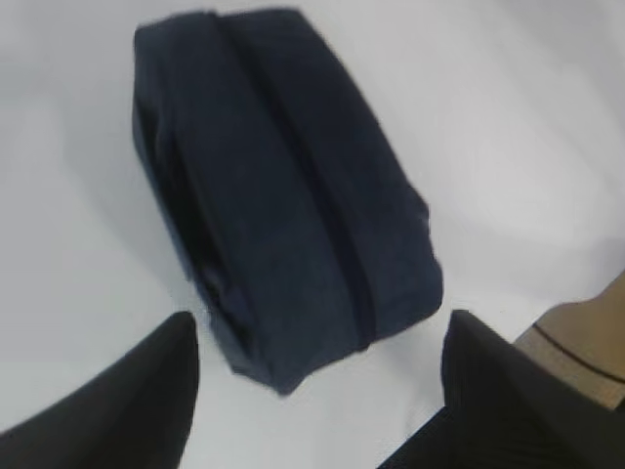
[request] need distance the surface at (322, 22) to the surface at (86, 203)
(Unit: cm)
[reply] 27.3
[request] Estimate the distance from the camera to the surface at (86, 203). (Unit: cm)
[reply] 38.8
[request] Estimate depth: the surface at (140, 257). (Unit: cm)
[reply] 39.1
